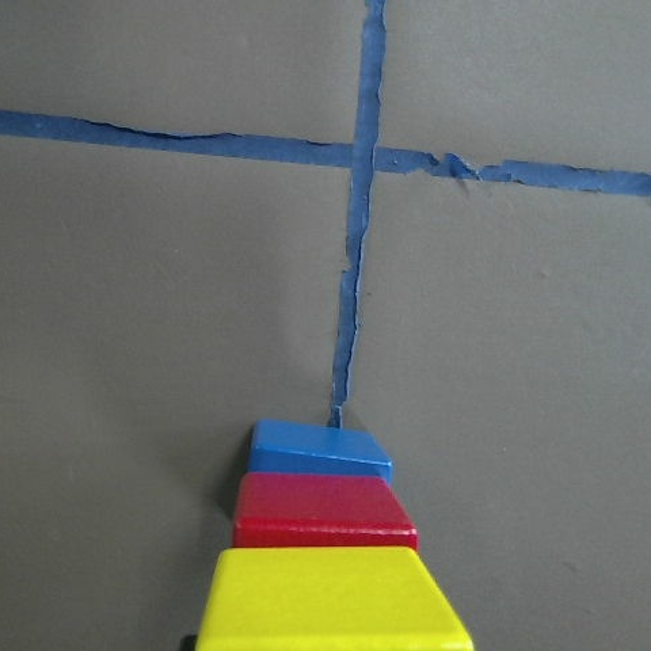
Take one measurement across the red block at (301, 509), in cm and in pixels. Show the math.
Actual span ~ 4.8 cm
Edge pixels: (236, 509), (405, 511)
Apparent span = sqrt((405 - 236)**2 + (511 - 509)**2) = 169 px
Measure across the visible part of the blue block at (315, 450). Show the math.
Actual span ~ 4.9 cm
Edge pixels: (252, 445), (389, 456)
Apparent span = sqrt((389 - 252)**2 + (456 - 445)**2) = 137 px
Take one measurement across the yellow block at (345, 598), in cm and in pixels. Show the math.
Actual span ~ 5.2 cm
Edge pixels: (209, 598), (445, 598)
Apparent span = 445 - 209 = 236 px
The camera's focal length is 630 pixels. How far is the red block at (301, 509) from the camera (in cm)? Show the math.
Depth = focal length * actual span / apparent span = 630 * 4.8 / 169 = 17.9 cm
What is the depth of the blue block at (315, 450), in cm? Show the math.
Depth = focal length * actual span / apparent span = 630 * 4.9 / 137 = 22.5 cm
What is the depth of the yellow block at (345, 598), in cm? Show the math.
Depth = focal length * actual span / apparent span = 630 * 5.2 / 236 = 13.9 cm
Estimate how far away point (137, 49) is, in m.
0.259
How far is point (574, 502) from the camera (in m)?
0.270
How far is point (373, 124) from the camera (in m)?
0.262
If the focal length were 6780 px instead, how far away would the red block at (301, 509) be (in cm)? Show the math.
Depth = focal length * actual span / apparent span = 6780 * 4.8 / 169 = 192.6 cm
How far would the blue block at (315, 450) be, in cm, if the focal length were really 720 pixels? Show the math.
Depth = focal length * actual span / apparent span = 720 * 4.9 / 137 = 25.8 cm
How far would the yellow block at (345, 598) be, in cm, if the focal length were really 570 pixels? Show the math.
Depth = focal length * actual span / apparent span = 570 * 5.2 / 236 = 12.6 cm
